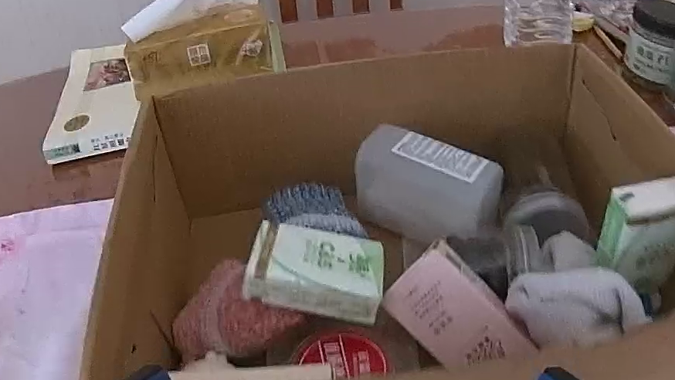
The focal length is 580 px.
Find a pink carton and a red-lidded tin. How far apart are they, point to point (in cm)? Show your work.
Pink carton: at (457, 308), depth ≈ 26.6 cm
Red-lidded tin: at (345, 354), depth ≈ 27.3 cm
Gap in the image plane ≈ 5.8 cm
Depth gap = 27.3 - 26.6 = 0.7 cm
Distance = √(gap in the image plane² + depth gap²) = √(5.8² + 0.7²) = 5.8 cm
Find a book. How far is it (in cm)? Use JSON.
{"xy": [86, 119], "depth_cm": 49.6}
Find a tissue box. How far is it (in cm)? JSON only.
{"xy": [206, 53], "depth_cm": 48.6}
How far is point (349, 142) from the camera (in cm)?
38.3
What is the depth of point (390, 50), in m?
0.594
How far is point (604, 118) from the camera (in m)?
0.344
